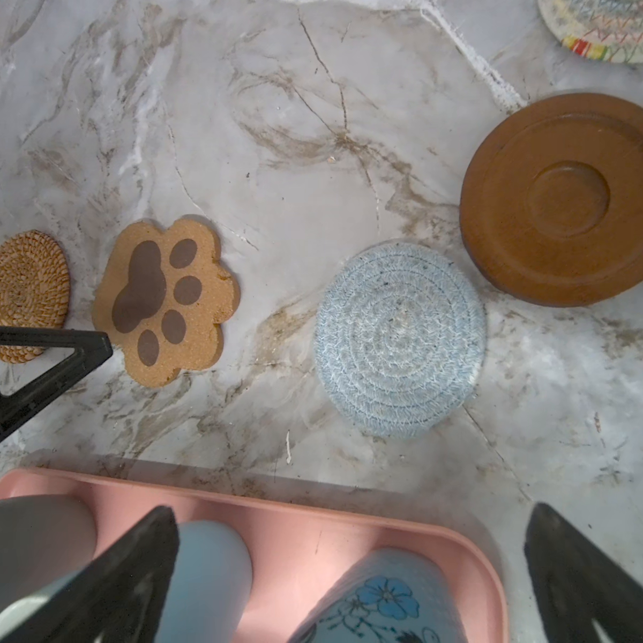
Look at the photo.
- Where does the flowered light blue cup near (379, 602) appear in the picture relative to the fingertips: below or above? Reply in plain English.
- In the picture, the flowered light blue cup near (379, 602) is below the fingertips.
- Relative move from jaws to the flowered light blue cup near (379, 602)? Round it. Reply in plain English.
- Head 1 cm to the right, 6 cm down and 1 cm forward.
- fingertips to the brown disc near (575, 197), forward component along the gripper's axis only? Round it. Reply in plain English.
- Around 14 cm forward.
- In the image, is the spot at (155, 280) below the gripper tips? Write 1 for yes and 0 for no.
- 0.
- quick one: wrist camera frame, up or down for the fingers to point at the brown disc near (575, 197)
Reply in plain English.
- Should be up.
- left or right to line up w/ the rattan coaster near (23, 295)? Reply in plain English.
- Left!
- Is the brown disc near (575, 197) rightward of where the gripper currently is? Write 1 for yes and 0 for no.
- 1
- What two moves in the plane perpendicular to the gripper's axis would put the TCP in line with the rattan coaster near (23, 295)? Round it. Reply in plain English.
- The sideways and vertical offset from the gripper's axis to the rattan coaster near (23, 295) is 28 cm to the left and 3 cm down.
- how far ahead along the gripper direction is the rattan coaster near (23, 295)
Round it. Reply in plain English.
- 22 cm forward.
